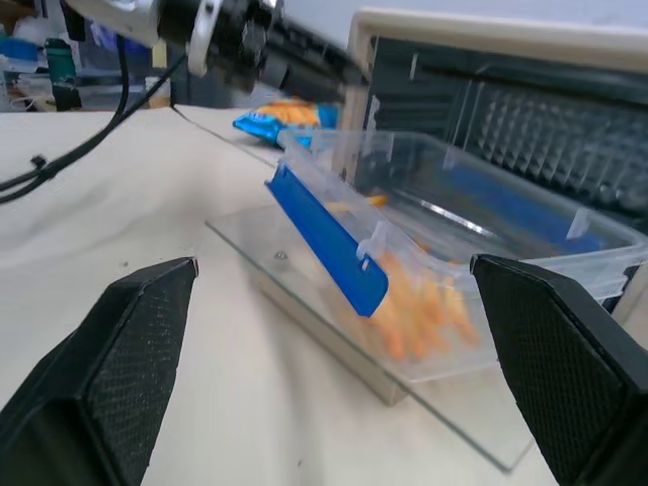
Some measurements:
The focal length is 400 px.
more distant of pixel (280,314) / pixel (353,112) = Pixel (353,112)
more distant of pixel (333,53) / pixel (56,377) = Pixel (333,53)
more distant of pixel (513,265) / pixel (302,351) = Pixel (302,351)
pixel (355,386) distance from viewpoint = 21.6 centimeters
